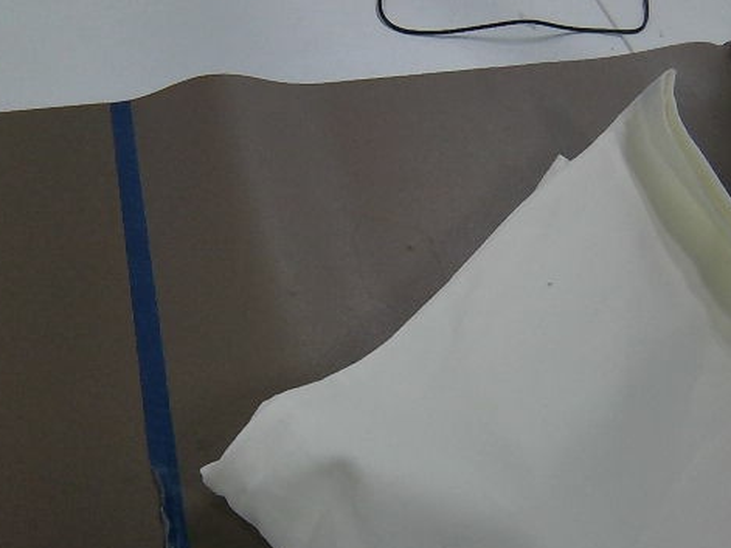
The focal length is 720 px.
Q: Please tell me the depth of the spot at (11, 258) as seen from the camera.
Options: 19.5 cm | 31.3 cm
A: 31.3 cm
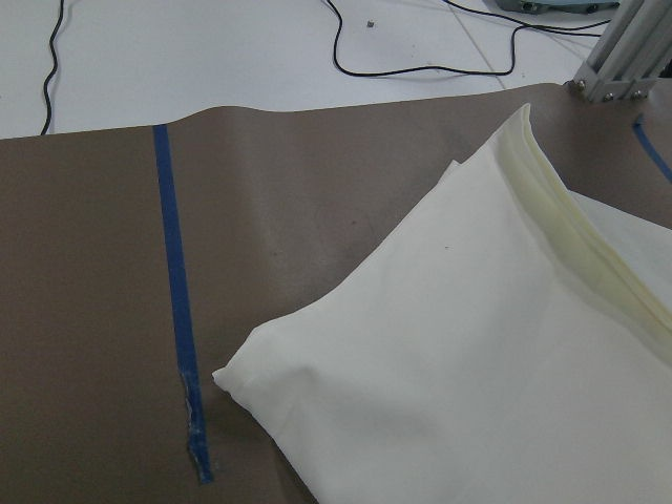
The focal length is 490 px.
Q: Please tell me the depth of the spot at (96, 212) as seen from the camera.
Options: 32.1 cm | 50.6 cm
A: 32.1 cm
